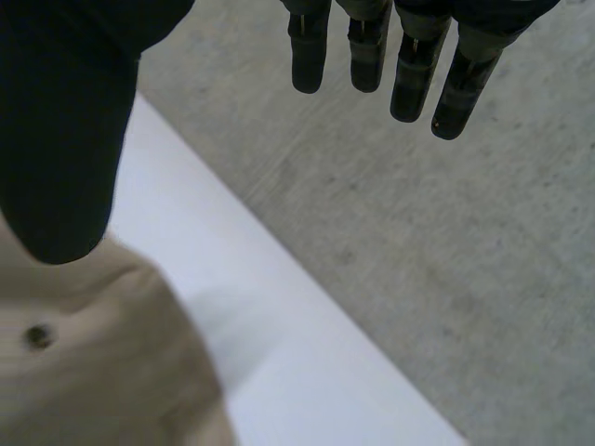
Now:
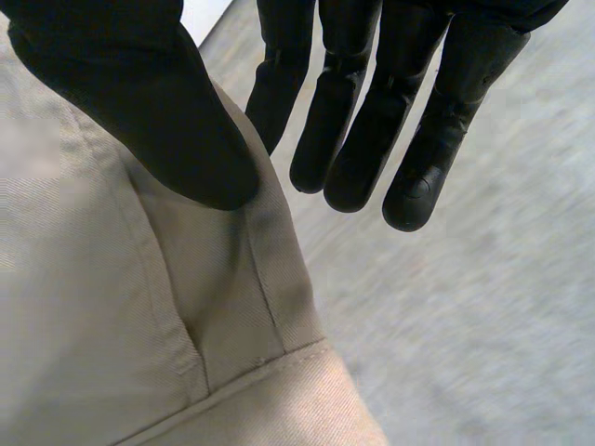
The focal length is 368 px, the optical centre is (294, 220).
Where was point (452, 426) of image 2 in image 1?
[445, 304]
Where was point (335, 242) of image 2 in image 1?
[321, 124]
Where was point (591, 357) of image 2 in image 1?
[589, 222]
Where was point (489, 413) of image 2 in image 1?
[483, 288]
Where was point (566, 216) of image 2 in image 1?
[578, 75]
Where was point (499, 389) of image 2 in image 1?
[495, 264]
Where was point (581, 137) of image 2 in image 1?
out of view
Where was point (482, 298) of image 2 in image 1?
[482, 172]
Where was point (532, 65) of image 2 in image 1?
out of view
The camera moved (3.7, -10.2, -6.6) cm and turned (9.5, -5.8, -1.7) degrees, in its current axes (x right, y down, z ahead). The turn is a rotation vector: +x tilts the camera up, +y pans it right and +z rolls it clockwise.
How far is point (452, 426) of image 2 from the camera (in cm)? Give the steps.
Match in image 1: (445, 304)
Lens distortion: small
With the camera's turn undone = (445, 304) rotated by (-9.5, 5.8, 1.7) degrees = (497, 383)
Disparity in x = 497 - 452 = 45 px
Pixels from centre = 497 - 294 = 203 px
Depth = (focal length * move right - pixels from centre * move ahead) / disparity = (368 * 3.7 - 203 * (-6.6)) / 45 = (1361.6 - (-1339.8)) / 45 = 2701.4 / 45 = 60.0 cm
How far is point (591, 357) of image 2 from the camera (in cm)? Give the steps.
Match in image 1: (589, 222)
Lens distortion: small
With the camera's turn undone = (589, 222) rotated by (-9.5, 5.8, 1.7) degrees = (661, 297)
Disparity in x = 661 - 591 = 70 px
Pixels from centre = 661 - 294 = 367 px
Depth = (focal length * move right - pixels from centre * move ahead) / disparity = (368 * 3.7 - 367 * (-6.6)) / 70 = (1361.6 - (-2422.2)) / 70 = 3783.8 / 70 = 54.1 cm
